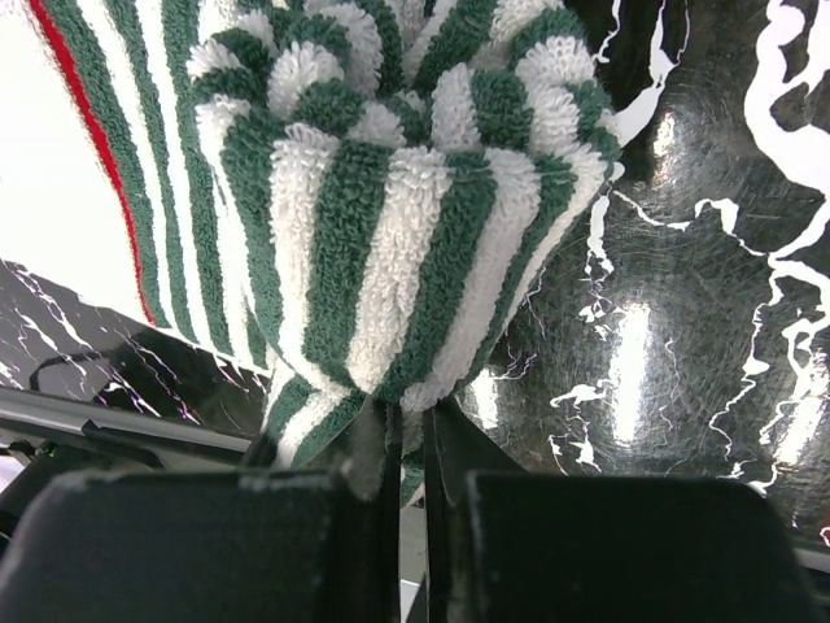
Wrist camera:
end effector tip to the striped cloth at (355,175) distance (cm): 8.2
